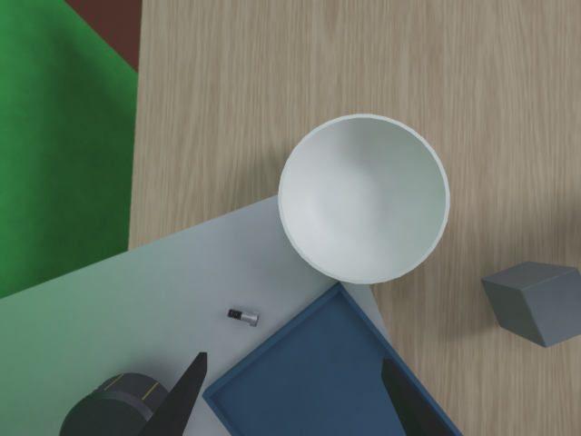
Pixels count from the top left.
What lateral offset do the fingertips have to make up to be aligned with the can seen at <115, 407>? I need it in cm.
14.1 to the left
In the left-right direction, how far is the bolt seen at <244, 316> from the fingers? I need it in cm.
4.3 to the left
Operator question: how far should I jog the arm left/right and up/down to center on the bowl seen at <363, 199>? I need it in cm.
6.5 to the right, then 9.2 up
If I'm the end effector, what's the offset to the cube seen at <536, 301> from my fingertips? I need it in cm.
18.1 to the right, then 2.2 up, then 3.7 forward
In a straight line, how far is the point at <388, 415> from the fingertips? I need it in cm. Number only.
14.1
Which direction and how far sideways to align the fingertips with the point at <270, 196>? I need it in cm.
2.0 to the left
How far away from the viewer does the can seen at <115, 407> sit? I need it in cm. Number only.
21.4
What lateral correction lines the TCP up with the point at <192, 204>? I need it in cm.
9.4 to the left
